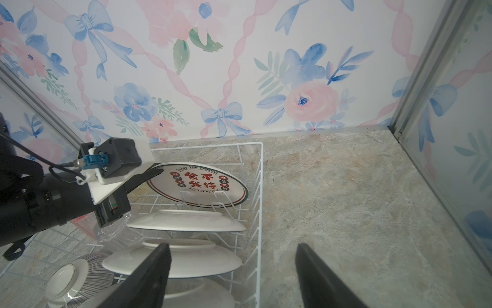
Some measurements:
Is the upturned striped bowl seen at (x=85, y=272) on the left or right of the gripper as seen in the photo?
left
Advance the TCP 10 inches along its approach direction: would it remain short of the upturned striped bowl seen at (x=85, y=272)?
no
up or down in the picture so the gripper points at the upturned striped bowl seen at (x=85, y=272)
down
